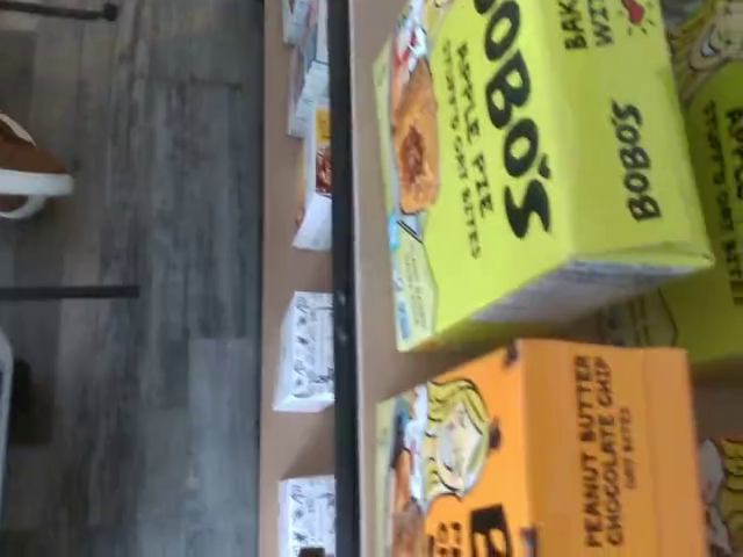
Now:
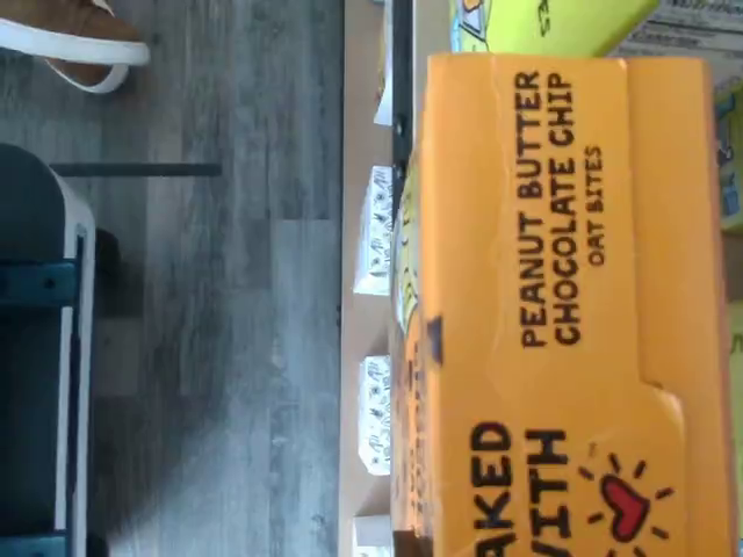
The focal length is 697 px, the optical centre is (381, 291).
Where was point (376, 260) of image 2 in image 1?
[299, 381]
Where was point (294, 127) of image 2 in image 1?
[213, 248]
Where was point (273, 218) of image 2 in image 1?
[191, 338]
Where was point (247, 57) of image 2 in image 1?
[167, 183]
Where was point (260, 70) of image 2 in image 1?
[180, 195]
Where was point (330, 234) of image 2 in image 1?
[248, 350]
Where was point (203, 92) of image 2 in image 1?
[122, 215]
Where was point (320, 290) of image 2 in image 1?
[238, 408]
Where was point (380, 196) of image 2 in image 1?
[302, 320]
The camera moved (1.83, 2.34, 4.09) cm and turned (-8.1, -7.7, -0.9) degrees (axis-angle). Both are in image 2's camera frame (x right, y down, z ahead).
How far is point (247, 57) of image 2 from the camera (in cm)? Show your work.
Match in image 1: (167, 183)
Lens distortion: small
Without the rotation = (167, 183) rotated by (8.1, 7.7, 0.9) degrees = (263, 81)
Disparity in y = 81 - 57 = 24 px
Pixels from centre = 81 - 291 = -210 px
Depth = (focal length * move down - pixels from centre * move ahead) / disparity = (697 * 2.34 - (-210) * 4.09) / 24 = (1630.98 - (-858.9)) / 24 = 2489.88 / 24 = 103.7 cm
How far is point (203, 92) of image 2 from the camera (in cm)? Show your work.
Match in image 1: (122, 215)
Lens distortion: small
Without the rotation = (122, 215) rotated by (8.1, 7.7, 0.9) degrees = (221, 115)
Disparity in y = 115 - 92 = 23 px
Pixels from centre = 115 - 291 = -176 px
Depth = (focal length * move down - pixels from centre * move ahead) / disparity = (697 * 2.34 - (-176) * 4.09) / 23 = (1630.98 - (-719.84)) / 23 = 2350.82 / 23 = 102.2 cm
